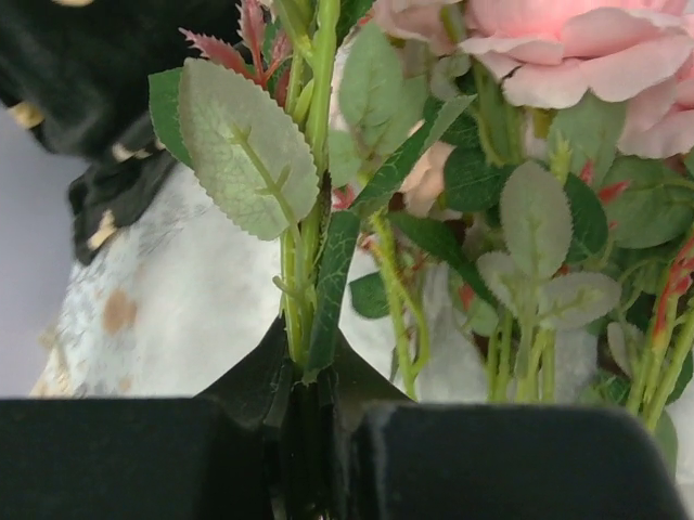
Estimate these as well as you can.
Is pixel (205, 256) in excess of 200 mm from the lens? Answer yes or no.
Yes
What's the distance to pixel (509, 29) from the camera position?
158 mm
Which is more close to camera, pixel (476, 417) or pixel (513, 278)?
Pixel (476, 417)
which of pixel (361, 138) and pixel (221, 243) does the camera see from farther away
Pixel (221, 243)
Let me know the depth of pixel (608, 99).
153 mm
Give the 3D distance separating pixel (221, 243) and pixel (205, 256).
20 mm
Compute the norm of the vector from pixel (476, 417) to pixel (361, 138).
228 mm
